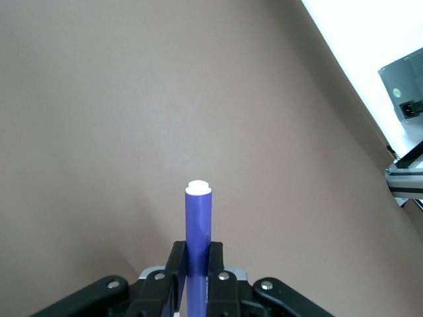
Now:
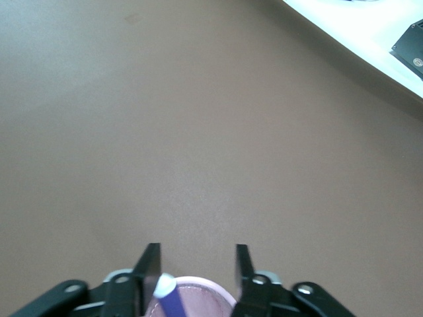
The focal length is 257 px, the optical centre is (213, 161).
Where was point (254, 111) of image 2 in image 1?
[228, 136]
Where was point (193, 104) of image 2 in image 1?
[170, 123]
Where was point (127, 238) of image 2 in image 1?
[105, 254]
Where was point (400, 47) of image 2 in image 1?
[388, 73]
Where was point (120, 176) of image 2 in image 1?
[97, 197]
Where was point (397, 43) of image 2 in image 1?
[387, 68]
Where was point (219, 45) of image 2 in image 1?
[206, 45]
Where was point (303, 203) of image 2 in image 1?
[253, 230]
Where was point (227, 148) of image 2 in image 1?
[197, 175]
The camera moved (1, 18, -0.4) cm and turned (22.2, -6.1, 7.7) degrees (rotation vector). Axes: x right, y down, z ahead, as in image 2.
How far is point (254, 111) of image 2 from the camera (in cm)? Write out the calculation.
In image 1: (228, 136)
Lens distortion: small
With the camera's turn undone = (228, 136) rotated by (-22.2, 6.1, -7.7) degrees = (260, 234)
Parallax in y = 234 − 111 = 123 px
Pixels from centre = 234 − 161 = 73 px
Depth = (focal length × move down − pixels from centre × move ahead) ÷ parallax = (257 × 18 − 73 × (-0.4)) ÷ 123 = (4626 − (-29.2)) ÷ 123 = 4655.2 ÷ 123 = 37.8 cm
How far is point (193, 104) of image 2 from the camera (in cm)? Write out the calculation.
In image 1: (170, 123)
Lens distortion: small
With the camera's turn undone = (170, 123) rotated by (-22.2, 6.1, -7.7) degrees = (199, 228)
Parallax in y = 228 − 104 = 124 px
Pixels from centre = 228 − 161 = 67 px
Depth = (focal length × move down − pixels from centre × move ahead) ÷ parallax = (257 × 18 − 67 × (-0.4)) ÷ 124 = (4626 − (-26.8)) ÷ 124 = 4652.8 ÷ 124 = 37.5 cm
